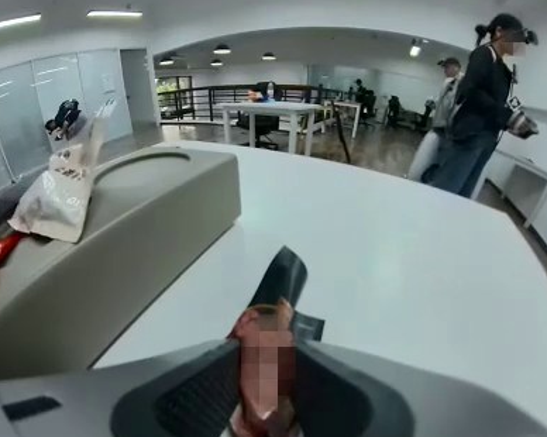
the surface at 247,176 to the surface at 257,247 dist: 6.4in
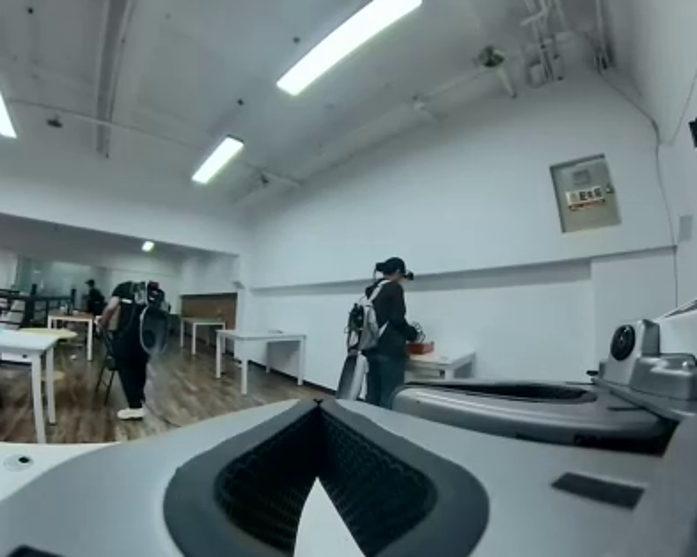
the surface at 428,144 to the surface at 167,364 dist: 191.6in
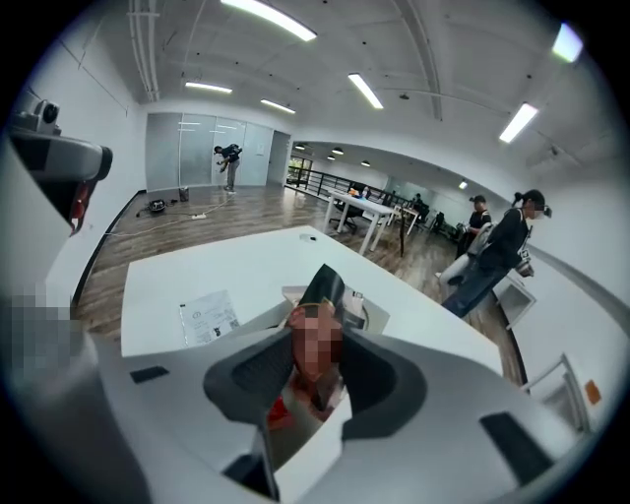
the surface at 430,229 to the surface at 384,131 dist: 162.6in
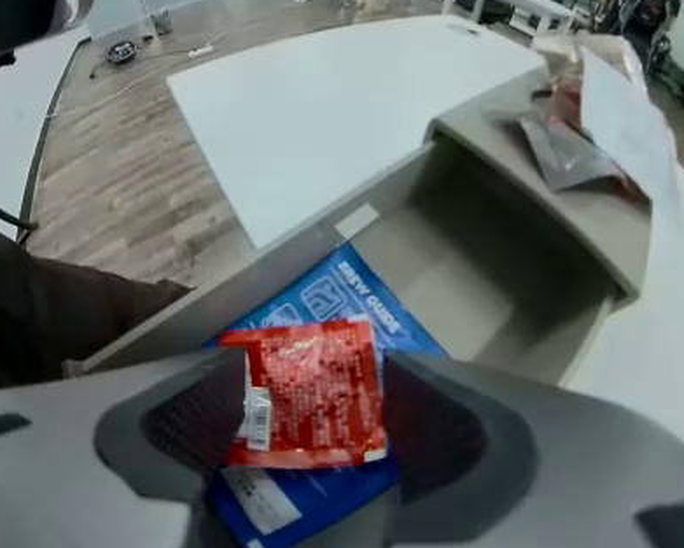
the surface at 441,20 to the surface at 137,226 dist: 51.6in
